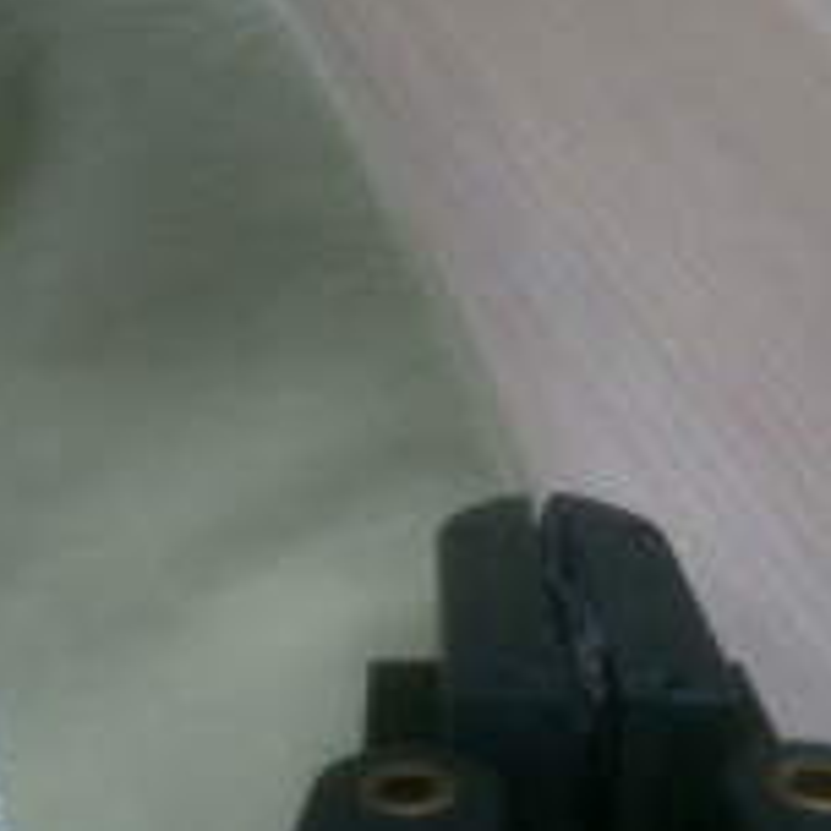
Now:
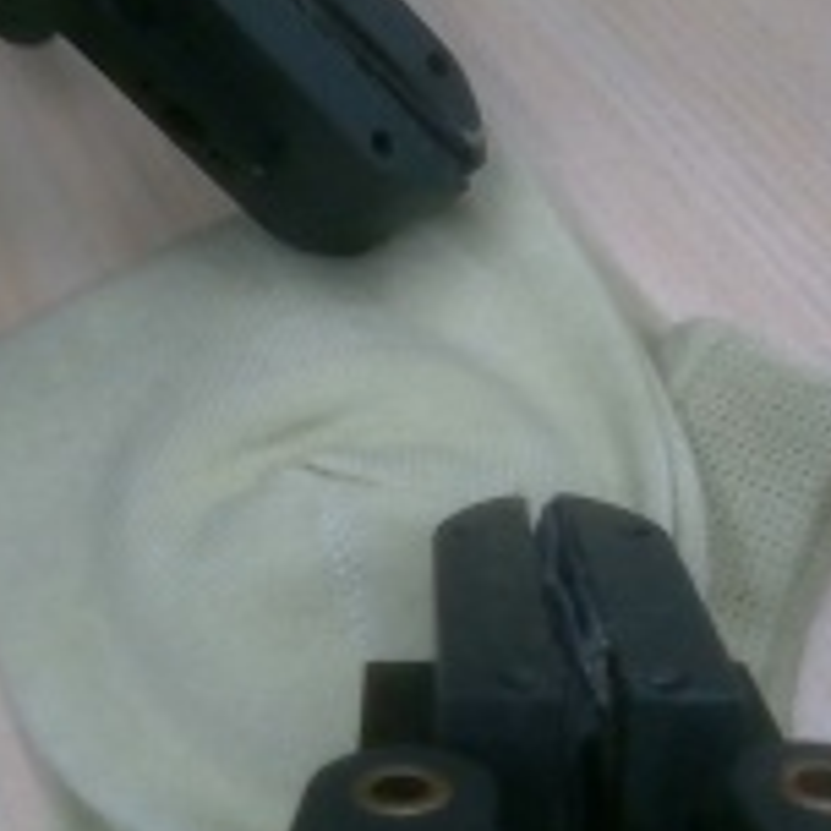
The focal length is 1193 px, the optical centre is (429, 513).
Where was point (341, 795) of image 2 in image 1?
on the gripper
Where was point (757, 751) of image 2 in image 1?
on the gripper
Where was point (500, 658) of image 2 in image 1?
on the gripper
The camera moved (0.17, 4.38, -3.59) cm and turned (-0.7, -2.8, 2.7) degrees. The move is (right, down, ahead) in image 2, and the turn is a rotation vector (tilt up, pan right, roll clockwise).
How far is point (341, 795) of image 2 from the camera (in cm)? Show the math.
Match in image 1: it moves with the camera, so can't triangulate
Estimated depth ≈ 6.3 cm
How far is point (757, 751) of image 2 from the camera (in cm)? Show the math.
Match in image 1: it moves with the camera, so can't triangulate
Estimated depth ≈ 6.8 cm
